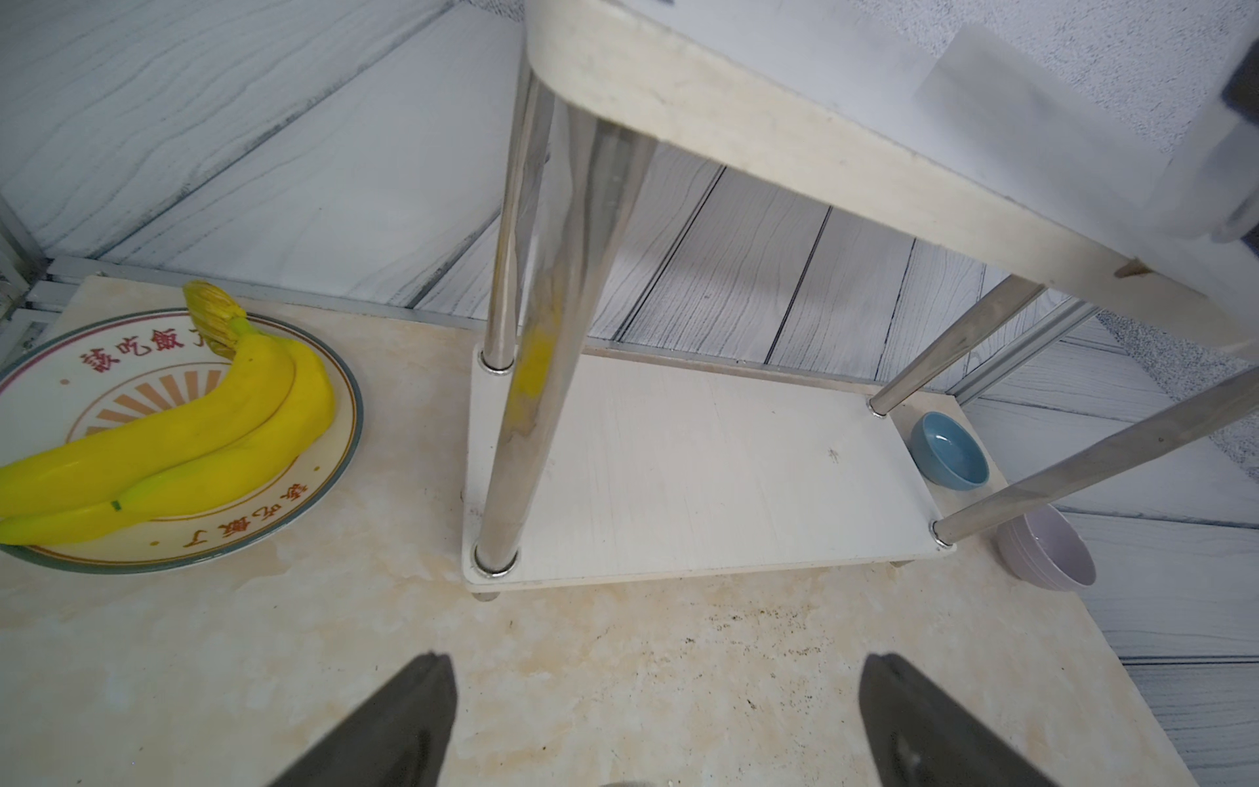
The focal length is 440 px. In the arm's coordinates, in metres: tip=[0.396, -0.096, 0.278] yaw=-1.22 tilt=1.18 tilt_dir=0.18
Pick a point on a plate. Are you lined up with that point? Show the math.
Plate: at (133, 364)
Where the gripper would land if it went straight down: (490, 754)
Error right in the picture ≈ -0.293 m
Error up in the picture ≈ 0.207 m
Picture right, in the arm's axes = (cos(yaw), sin(yaw)) = (cos(-1.22), sin(-1.22)) = (0.344, -0.939)
Picture up, in the arm's axes = (-sin(yaw), cos(yaw)) = (0.939, 0.344)
Move = error right * picture right + error up * picture up = -0.293 * (0.344, -0.939) + 0.207 * (0.939, 0.344) = (0.094, 0.346) m
Goal = tip + move = (0.396, -0.096) + (0.094, 0.346) = (0.490, 0.250) m
Distance to move = sqrt(0.094^2 + 0.346^2) = 0.359 m
Lined up (within 0.02 m)? 0.359 >= 0.02, so no
